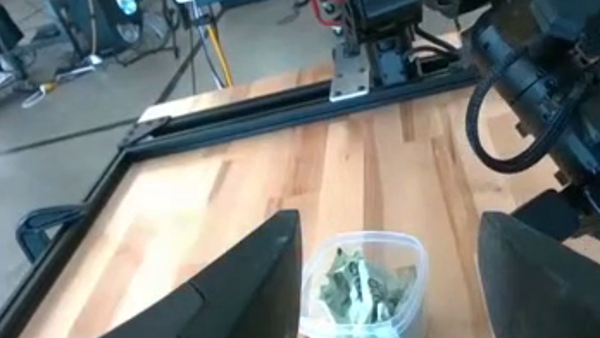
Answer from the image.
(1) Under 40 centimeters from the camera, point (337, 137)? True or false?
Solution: false
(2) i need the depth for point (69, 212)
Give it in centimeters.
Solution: approximately 63.4 centimeters
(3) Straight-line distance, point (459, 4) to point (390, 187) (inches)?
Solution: approximately 8.8 inches
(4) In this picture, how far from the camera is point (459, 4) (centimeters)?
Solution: approximately 33.8 centimeters
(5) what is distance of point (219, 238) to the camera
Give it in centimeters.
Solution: approximately 54.5 centimeters
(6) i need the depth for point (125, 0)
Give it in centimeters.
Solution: approximately 379.8 centimeters
